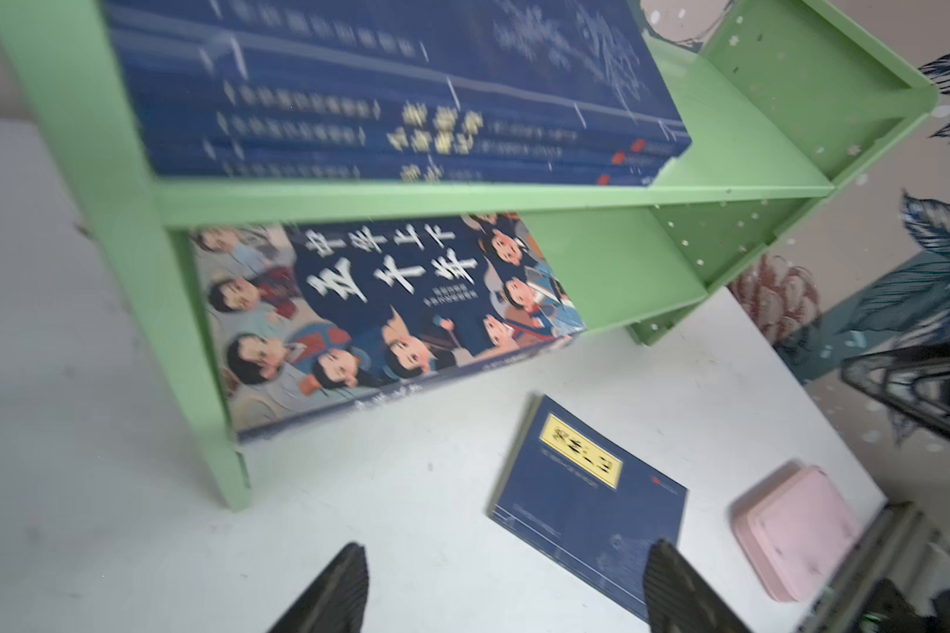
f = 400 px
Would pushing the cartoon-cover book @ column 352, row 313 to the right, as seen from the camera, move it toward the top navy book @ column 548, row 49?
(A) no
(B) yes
B
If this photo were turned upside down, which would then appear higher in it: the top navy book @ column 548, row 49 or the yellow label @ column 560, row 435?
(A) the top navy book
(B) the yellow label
B
